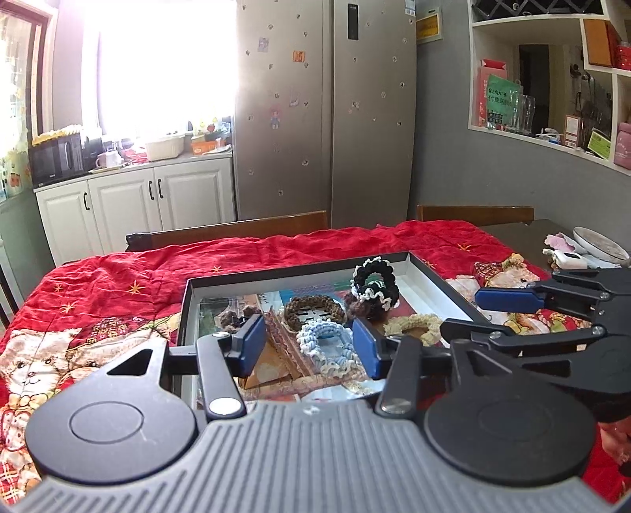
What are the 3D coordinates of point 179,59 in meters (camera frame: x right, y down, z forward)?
(-0.930, -1.333, 1.577)

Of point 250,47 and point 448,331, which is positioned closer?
point 448,331

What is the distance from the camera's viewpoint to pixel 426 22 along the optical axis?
1143mm

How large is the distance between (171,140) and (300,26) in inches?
38.17

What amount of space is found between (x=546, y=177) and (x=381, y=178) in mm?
836

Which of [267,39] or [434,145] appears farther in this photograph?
[434,145]

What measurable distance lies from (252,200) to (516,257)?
3.682ft

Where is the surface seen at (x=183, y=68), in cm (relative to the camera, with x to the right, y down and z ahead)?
(-89.3, -126.5, 161.5)

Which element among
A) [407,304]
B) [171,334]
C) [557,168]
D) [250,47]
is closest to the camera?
[171,334]

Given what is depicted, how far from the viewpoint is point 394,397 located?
0.062m

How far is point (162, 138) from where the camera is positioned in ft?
4.760

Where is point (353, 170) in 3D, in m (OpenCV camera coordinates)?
(0.204, -0.395, 1.397)

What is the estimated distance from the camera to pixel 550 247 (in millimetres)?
567

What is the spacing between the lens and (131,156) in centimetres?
150.9

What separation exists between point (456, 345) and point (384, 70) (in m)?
1.487

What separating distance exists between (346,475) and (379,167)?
150.2 centimetres

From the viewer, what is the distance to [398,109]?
4.347ft

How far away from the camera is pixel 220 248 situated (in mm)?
498

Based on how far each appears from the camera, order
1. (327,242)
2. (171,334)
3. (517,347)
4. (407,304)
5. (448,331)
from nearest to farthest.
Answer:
(517,347), (448,331), (171,334), (407,304), (327,242)

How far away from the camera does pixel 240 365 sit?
0.098 metres

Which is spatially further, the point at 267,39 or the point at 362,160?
the point at 362,160

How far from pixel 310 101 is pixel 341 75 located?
201 mm

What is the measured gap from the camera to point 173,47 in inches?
59.92
